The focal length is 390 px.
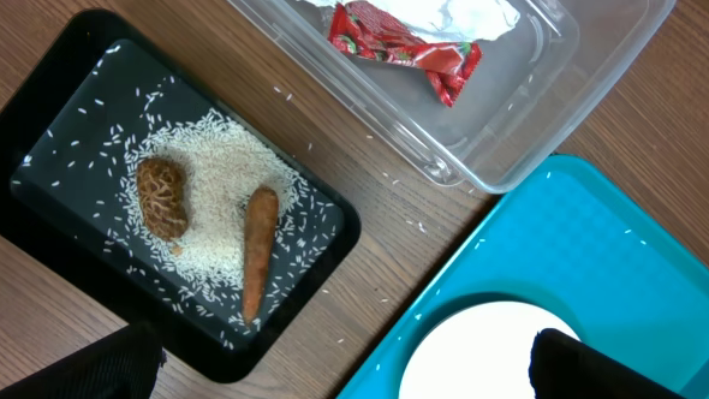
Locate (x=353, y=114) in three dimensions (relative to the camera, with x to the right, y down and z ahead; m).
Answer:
(-0.001, -0.074, 0.344)

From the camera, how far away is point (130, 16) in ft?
1.037

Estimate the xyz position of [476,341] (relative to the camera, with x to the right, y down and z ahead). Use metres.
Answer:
(0.116, 0.135, 0.370)

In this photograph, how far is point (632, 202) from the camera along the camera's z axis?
1.200 feet

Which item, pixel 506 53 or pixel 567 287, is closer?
pixel 506 53

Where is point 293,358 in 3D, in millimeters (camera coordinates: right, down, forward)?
(-57, 150, 362)

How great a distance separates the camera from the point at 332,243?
0.352 metres

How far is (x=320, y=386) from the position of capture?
0.368m

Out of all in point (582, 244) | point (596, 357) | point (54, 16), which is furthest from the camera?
point (582, 244)

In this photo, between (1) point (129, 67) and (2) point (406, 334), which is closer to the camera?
(1) point (129, 67)

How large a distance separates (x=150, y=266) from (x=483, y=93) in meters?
0.333

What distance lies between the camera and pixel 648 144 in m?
0.377

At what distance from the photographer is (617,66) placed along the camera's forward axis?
255mm

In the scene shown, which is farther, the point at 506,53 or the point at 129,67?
the point at 506,53

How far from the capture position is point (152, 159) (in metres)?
0.310

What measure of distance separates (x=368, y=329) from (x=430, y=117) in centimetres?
20.4

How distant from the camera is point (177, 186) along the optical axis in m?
0.313

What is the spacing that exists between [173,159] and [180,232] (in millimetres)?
63

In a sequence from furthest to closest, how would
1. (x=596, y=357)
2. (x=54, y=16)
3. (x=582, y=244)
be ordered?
(x=582, y=244) → (x=54, y=16) → (x=596, y=357)

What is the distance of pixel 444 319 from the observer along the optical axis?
37.1cm

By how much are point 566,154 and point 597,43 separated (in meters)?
0.098

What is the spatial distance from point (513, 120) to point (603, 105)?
0.093m

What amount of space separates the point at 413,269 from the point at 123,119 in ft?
0.937
